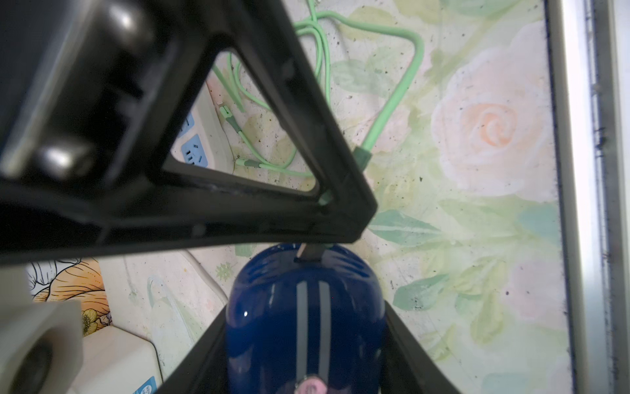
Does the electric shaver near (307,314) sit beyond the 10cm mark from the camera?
no
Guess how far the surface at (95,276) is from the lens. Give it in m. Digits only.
0.500
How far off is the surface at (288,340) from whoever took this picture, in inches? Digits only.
2.6
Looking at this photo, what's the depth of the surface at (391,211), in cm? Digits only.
17.5
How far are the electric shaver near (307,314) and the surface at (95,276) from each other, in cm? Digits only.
66.4
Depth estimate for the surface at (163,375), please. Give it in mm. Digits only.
408
